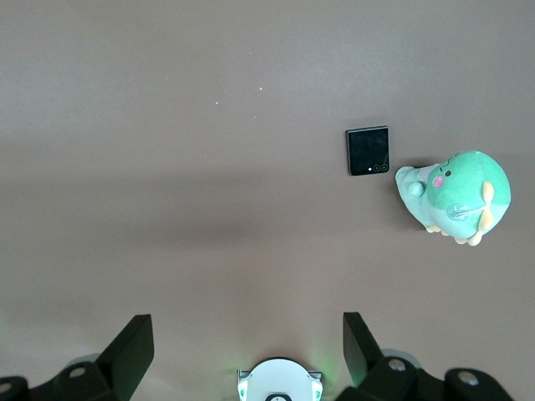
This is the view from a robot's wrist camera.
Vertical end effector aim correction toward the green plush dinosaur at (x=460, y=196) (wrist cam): up
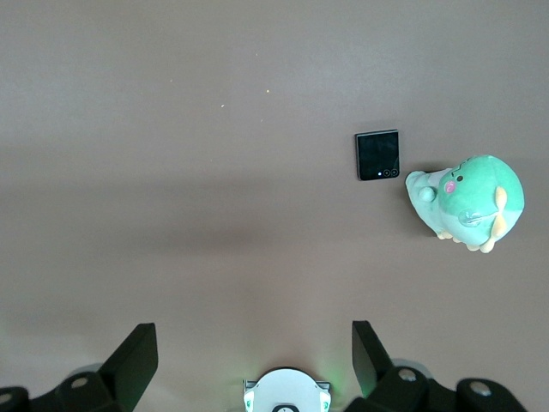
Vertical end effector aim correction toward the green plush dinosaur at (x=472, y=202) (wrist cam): up
